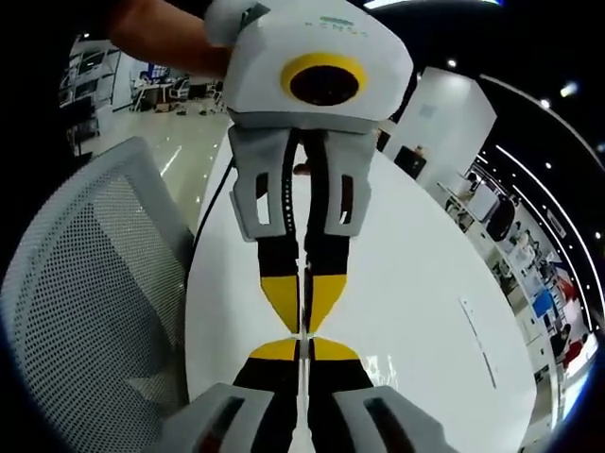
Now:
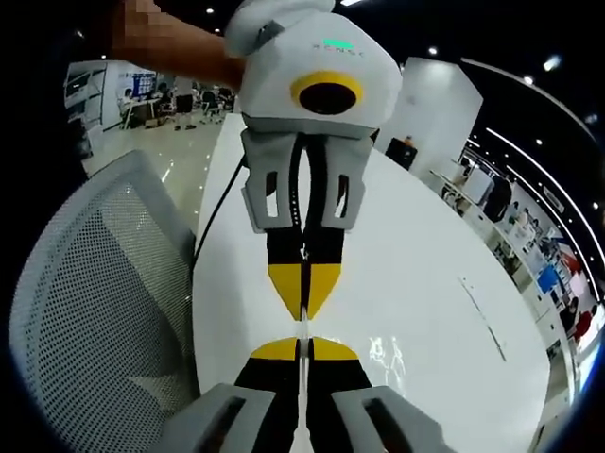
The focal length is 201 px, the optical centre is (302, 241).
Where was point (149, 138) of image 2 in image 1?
[159, 121]
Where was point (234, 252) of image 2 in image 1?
[233, 254]
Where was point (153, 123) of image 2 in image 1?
[164, 107]
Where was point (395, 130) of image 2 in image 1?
[406, 138]
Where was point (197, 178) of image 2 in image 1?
[202, 167]
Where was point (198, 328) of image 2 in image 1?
[189, 334]
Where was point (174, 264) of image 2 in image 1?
[167, 262]
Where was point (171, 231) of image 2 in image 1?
[165, 226]
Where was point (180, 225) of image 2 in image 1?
[175, 219]
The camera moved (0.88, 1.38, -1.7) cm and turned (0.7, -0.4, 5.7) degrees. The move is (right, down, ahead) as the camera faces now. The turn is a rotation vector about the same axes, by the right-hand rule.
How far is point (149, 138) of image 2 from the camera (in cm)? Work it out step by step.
In image 1: (159, 121)
Lens distortion: too large to triangulate
Depth by eye ≈ 263.1 cm
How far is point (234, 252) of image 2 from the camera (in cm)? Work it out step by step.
In image 1: (233, 254)
Lens distortion: small
With the camera's turn undone = (233, 254) rotated by (-0.7, 0.4, -5.7) degrees = (236, 263)
Parallax in y = 263 - 252 = 11 px
Pixels from centre = 263 - 241 = 22 px
Depth = (focal length × move down - pixels from centre × move ahead) / parallax = (201 × 1.38 - 22 × (-1.7)) / 11 = (277.38 - (-37.4)) / 11 = 314.78 / 11 = 28.6 cm
